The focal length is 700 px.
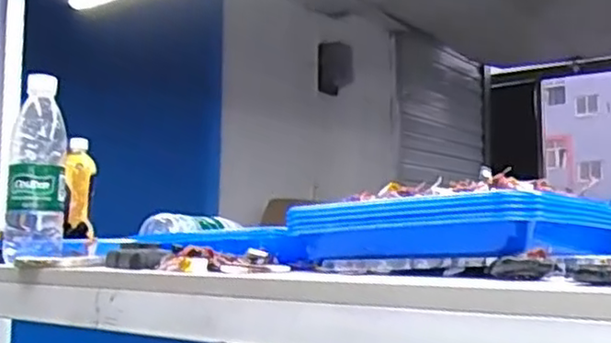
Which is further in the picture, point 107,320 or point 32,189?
point 32,189

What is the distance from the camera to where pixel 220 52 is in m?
2.586

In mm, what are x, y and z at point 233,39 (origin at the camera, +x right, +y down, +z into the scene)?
(-268, -497, 2622)

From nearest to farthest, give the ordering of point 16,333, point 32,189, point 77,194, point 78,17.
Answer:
point 32,189
point 77,194
point 16,333
point 78,17

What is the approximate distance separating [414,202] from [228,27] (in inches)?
85.40

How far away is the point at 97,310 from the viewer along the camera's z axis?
2.184 feet

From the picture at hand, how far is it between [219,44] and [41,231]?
1878 mm

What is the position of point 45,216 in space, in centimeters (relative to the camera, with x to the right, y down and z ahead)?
(-28.9, 5.0, 78.7)

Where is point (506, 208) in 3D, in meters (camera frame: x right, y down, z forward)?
(0.150, 0.027, 0.511)

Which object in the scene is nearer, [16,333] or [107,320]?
[107,320]

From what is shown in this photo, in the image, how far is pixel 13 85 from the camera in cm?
150.9

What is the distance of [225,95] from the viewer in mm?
2606

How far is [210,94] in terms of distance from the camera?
2532 mm

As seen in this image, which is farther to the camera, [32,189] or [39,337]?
[39,337]

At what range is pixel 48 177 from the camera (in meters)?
0.810

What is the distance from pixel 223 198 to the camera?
2.614 m

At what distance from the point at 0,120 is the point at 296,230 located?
42.18 inches

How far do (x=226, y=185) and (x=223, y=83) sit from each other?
1.248 ft

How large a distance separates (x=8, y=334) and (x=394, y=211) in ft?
4.000

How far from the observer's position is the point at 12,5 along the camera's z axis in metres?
1.512

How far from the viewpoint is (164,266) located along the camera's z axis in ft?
2.137

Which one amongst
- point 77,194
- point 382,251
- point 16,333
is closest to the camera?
point 382,251

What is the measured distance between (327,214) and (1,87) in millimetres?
1106
